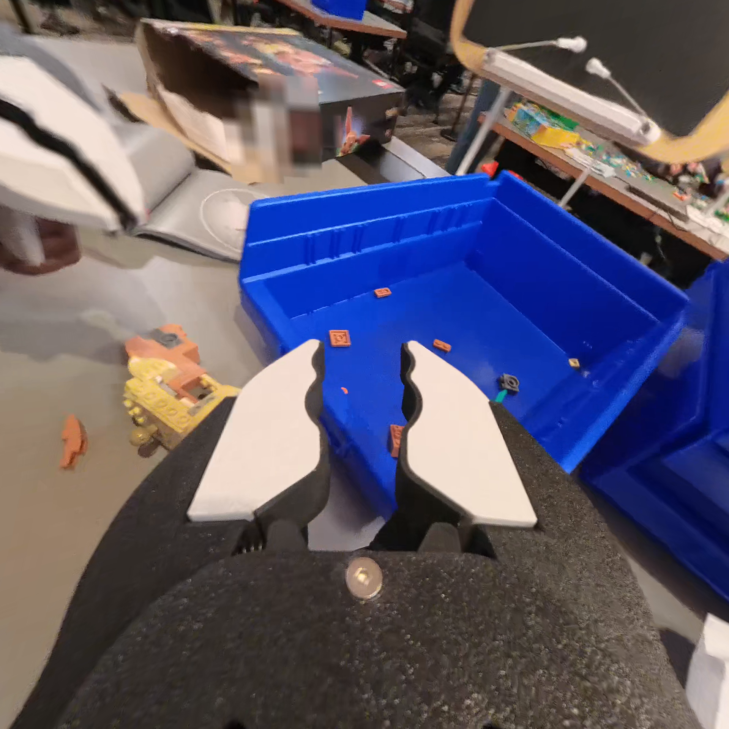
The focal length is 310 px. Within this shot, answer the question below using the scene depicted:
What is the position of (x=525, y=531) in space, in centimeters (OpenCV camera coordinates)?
(3.2, 3.3, 6.1)

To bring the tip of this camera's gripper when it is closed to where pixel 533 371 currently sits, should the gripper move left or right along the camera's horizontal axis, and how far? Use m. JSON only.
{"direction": "right", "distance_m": 0.169}

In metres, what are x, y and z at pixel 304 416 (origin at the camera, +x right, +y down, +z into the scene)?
(-0.017, 0.015, 0.087)

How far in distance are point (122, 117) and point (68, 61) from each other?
174 millimetres

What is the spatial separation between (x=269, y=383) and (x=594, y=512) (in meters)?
0.090

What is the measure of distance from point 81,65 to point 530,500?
75.4 centimetres

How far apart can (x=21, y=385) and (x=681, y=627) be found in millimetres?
453

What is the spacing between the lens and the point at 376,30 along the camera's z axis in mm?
1870

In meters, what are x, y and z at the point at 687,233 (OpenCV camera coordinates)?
(1.148, -0.466, 1.086)

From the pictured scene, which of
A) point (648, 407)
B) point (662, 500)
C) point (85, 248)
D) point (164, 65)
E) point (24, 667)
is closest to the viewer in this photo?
point (24, 667)

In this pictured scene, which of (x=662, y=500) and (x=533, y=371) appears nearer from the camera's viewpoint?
(x=662, y=500)

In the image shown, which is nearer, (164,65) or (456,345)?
(456,345)

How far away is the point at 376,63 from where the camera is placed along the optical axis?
11.733 ft

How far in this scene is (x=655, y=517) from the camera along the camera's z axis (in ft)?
0.661

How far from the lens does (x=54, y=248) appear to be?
0.183 metres

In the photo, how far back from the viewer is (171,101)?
0.386 metres

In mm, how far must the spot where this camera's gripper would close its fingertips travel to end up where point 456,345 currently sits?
181

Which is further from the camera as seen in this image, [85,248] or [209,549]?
[85,248]

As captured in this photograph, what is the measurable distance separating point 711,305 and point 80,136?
1.406ft

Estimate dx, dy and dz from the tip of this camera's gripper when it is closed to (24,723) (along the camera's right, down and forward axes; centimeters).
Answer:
(-4.3, 5.4, -10.6)

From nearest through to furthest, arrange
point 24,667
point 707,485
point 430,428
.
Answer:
point 430,428 → point 24,667 → point 707,485

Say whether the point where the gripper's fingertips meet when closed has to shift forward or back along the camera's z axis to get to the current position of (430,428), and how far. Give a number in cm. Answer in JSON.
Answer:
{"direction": "back", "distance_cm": 6.0}

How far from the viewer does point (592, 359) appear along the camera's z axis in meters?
0.313

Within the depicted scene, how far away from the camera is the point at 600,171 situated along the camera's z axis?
1270 millimetres

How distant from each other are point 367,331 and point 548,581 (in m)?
0.241

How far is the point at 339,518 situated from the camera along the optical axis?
7.53 inches

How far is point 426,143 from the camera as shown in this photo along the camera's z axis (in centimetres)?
289.0
